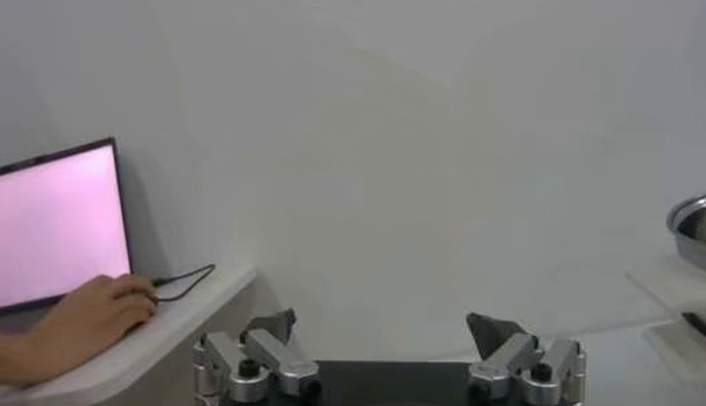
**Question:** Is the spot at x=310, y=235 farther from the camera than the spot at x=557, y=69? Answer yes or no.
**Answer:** Yes

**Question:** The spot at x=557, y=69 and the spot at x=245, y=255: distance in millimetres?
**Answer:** 532

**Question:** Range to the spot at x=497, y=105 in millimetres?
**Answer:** 609

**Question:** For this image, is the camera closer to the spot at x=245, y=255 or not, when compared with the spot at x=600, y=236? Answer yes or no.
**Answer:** No

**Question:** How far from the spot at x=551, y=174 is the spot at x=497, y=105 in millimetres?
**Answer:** 122

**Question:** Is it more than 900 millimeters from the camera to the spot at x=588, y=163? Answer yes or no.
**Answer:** No

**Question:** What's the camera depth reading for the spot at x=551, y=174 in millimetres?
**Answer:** 610

